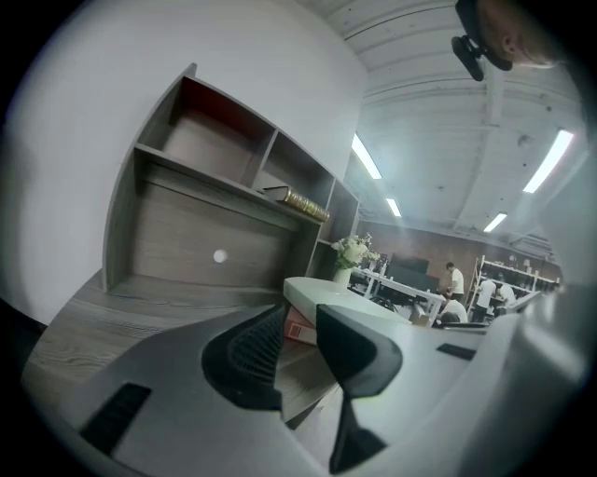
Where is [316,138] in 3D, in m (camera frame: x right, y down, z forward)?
(0.086, -0.512, 0.638)

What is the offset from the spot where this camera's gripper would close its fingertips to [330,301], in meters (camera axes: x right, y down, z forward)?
(0.070, 0.111, 0.226)

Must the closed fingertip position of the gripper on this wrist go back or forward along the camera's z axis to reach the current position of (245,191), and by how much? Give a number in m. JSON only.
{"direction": "forward", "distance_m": 0.237}

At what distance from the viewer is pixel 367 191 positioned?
3757mm

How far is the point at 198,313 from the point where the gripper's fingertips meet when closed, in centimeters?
33.9

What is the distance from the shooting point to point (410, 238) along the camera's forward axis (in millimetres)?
4189

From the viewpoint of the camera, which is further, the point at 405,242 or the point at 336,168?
the point at 405,242

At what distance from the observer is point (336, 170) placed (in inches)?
30.80

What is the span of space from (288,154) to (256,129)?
0.149 meters

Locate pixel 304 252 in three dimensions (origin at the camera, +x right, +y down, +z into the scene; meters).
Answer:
(0.019, 0.063, 0.587)

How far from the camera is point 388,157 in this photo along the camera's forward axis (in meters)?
2.179

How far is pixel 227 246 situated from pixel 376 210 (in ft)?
17.470

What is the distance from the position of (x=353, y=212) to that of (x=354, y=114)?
801mm

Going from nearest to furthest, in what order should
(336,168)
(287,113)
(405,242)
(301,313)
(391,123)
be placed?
(301,313), (287,113), (336,168), (391,123), (405,242)

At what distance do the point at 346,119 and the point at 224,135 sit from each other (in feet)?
2.703

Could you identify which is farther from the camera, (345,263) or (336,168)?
(336,168)

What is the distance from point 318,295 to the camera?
359mm

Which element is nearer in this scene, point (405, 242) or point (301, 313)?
point (301, 313)

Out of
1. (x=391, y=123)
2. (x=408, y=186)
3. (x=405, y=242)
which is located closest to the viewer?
(x=391, y=123)

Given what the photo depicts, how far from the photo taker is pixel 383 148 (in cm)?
200.8

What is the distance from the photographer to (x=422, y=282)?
173.2 centimetres

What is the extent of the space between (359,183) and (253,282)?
3809mm

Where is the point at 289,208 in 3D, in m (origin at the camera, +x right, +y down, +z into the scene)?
(-0.033, -0.091, 0.436)

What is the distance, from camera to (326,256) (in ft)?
2.507

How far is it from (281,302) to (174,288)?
1.193 ft

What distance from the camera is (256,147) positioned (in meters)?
0.429

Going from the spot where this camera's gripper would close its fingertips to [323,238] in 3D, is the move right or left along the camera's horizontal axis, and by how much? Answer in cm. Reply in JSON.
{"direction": "right", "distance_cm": 12.2}
